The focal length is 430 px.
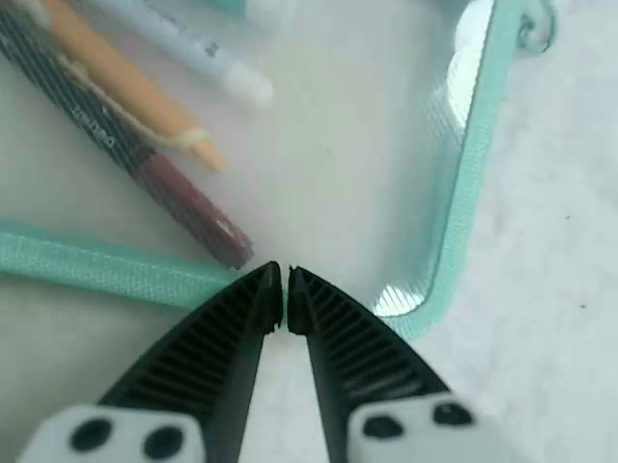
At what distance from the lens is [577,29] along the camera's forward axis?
7.49 inches

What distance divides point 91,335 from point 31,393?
2.4cm

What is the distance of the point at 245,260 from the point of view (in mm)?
149

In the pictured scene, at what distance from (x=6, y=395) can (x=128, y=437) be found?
0.297ft

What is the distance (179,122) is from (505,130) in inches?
4.97

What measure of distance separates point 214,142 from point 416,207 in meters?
0.078

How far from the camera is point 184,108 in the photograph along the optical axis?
0.154m

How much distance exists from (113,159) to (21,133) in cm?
3.1

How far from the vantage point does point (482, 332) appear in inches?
6.34

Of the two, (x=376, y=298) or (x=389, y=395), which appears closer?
(x=389, y=395)

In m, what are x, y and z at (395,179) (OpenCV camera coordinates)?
(0.029, -0.020, 0.165)

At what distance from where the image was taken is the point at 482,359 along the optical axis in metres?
0.159

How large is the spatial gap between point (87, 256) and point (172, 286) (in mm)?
27

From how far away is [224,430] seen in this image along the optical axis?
86 millimetres

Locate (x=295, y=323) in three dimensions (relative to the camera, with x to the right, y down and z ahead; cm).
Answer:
(-0.6, 2.6, 12.5)

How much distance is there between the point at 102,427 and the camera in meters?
0.073

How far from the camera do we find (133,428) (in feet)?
0.239

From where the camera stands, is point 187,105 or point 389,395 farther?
point 187,105

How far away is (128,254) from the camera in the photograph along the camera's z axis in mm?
140

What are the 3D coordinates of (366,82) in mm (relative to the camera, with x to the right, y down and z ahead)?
(19, -58, 169)

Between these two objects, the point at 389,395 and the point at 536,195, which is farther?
the point at 536,195
